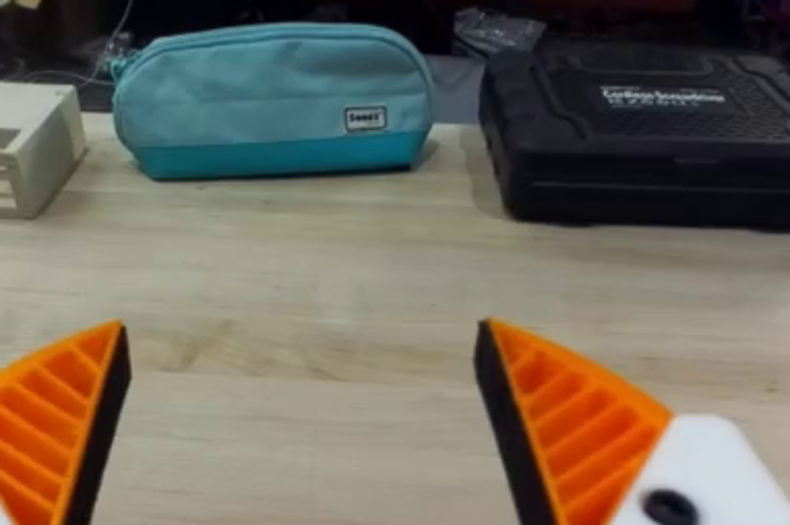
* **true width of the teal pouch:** 106 mm
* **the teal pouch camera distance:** 549 mm
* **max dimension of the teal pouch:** 234 mm
